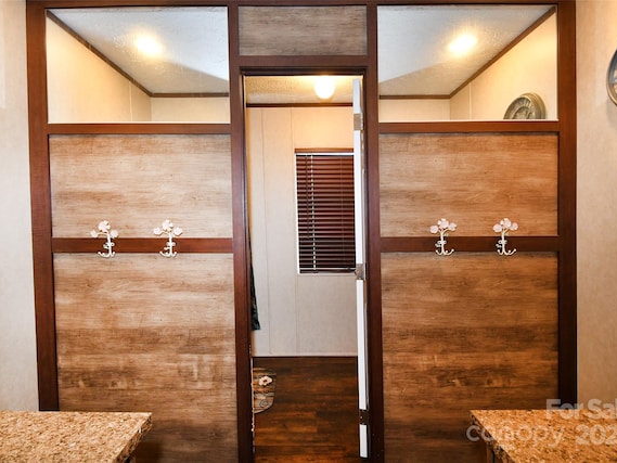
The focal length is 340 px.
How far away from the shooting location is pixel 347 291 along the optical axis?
3709mm

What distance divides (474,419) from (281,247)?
2694mm

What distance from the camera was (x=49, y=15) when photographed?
1876 millimetres

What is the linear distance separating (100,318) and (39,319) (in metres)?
0.32

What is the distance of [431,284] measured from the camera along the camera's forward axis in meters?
1.92

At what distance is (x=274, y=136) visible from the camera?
11.9ft

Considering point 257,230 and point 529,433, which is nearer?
point 529,433

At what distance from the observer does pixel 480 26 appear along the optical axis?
6.22ft

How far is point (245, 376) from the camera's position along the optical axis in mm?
1907

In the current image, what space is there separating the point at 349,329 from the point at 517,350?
1962 millimetres

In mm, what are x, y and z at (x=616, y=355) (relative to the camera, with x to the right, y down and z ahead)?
(1538, 617, 1675)

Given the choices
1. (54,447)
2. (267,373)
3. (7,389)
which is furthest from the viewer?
(267,373)

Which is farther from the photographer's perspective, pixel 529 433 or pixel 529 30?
pixel 529 30

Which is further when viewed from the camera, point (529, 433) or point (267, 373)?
point (267, 373)

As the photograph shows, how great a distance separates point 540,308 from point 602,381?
435 millimetres

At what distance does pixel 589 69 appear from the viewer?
177cm

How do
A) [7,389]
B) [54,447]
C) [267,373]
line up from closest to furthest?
[54,447] → [7,389] → [267,373]

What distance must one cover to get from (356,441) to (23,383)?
199 cm

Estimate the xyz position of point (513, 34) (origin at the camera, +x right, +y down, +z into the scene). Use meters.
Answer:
(1.16, -1.12, 1.90)

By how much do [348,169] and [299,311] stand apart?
1641mm

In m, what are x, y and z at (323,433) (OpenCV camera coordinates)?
(0.11, 1.42, 2.37)

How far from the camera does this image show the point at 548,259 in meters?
1.91

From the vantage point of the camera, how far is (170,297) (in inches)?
75.7
